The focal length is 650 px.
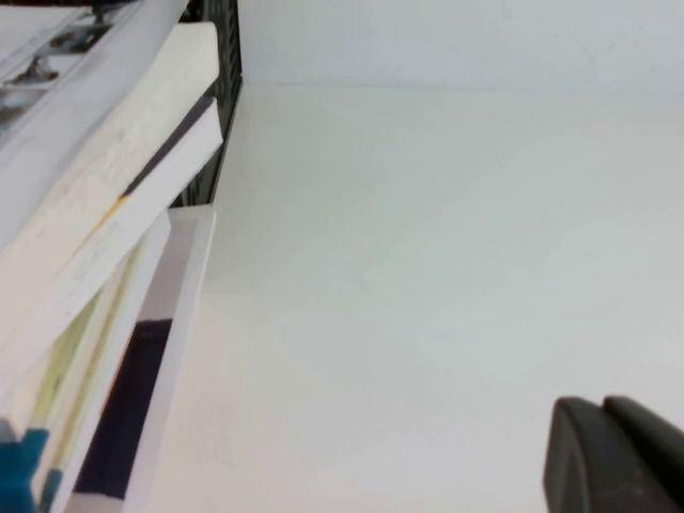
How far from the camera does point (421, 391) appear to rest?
0.320 meters

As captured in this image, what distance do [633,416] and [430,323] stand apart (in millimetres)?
250

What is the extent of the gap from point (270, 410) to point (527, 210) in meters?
0.232

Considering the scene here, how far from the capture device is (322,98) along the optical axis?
55.3cm

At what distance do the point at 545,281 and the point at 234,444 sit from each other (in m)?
0.204

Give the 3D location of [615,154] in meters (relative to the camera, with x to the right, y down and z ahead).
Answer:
(0.209, -0.088, 0.496)

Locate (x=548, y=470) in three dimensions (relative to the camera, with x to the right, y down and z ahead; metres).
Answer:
(0.038, 0.037, 0.120)

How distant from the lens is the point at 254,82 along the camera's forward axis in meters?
0.569

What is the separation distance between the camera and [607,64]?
55.7cm

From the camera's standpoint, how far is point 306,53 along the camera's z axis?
21.80 inches

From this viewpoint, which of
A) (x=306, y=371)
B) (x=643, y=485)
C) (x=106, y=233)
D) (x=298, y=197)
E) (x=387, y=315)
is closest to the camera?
(x=643, y=485)

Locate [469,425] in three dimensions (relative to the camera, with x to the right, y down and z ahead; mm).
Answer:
(61, 73, 306)

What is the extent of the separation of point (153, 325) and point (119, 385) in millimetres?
33

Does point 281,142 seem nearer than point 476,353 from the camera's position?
No

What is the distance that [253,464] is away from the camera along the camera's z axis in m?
0.288

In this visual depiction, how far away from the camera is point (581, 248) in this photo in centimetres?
40.9

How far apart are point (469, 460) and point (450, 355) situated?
0.203ft

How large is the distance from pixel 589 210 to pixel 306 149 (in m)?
0.207

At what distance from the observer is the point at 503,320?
0.359 metres

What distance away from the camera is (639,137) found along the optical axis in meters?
0.516

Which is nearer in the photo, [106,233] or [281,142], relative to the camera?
[106,233]

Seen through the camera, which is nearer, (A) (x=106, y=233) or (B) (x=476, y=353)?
(A) (x=106, y=233)

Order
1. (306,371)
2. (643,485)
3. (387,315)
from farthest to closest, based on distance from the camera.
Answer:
(387,315), (306,371), (643,485)
